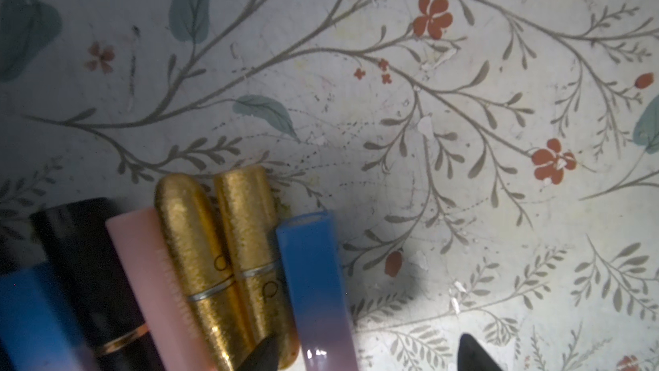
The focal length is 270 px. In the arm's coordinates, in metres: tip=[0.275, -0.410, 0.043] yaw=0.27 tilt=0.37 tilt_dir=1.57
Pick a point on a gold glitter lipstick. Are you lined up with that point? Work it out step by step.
Gold glitter lipstick: pixel (244, 194)
Where the gripper would land: (359, 313)
Error right in the image: about -0.041 m
Error up in the image: about 0.051 m
Image right, in the arm's axes = (cos(yaw), sin(yaw)) = (cos(0.27), sin(0.27)) = (0.964, 0.267)
Image up, in the arm's axes = (-sin(yaw), cos(yaw)) = (-0.267, 0.964)
Move = error right * image right + error up * image up = -0.041 * (0.964, 0.267) + 0.051 * (-0.267, 0.964) = (-0.053, 0.038) m
Goal = tip + move = (0.275, -0.410) + (-0.053, 0.038) = (0.222, -0.372) m
Distance to move = sqrt((-0.053)^2 + 0.038^2) = 0.065 m
Lined up (within 0.02 m)? 0.065 >= 0.02, so no
